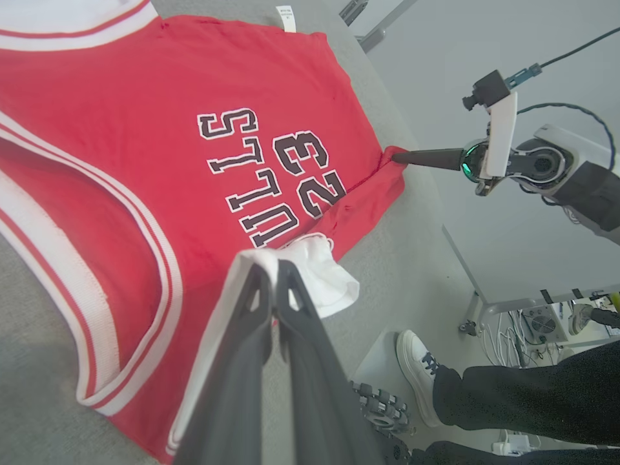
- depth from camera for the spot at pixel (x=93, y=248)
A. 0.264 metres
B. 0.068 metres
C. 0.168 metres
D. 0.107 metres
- C. 0.168 metres
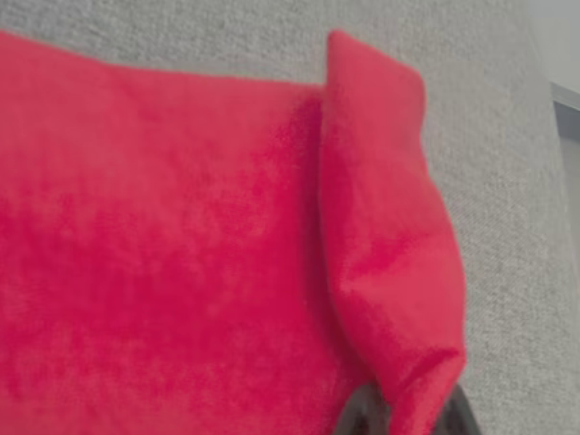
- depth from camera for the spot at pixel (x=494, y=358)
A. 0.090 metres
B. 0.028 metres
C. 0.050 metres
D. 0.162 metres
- D. 0.162 metres
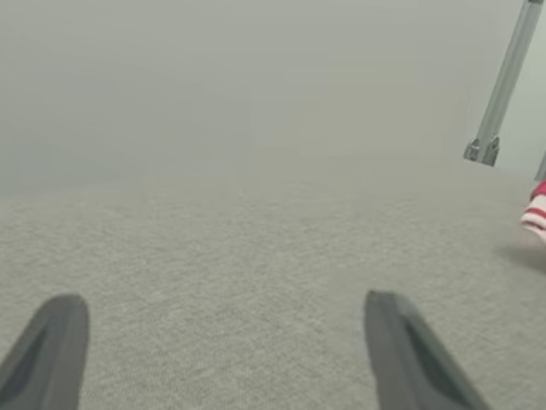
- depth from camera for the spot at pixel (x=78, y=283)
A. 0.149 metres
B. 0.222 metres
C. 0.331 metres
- B. 0.222 metres
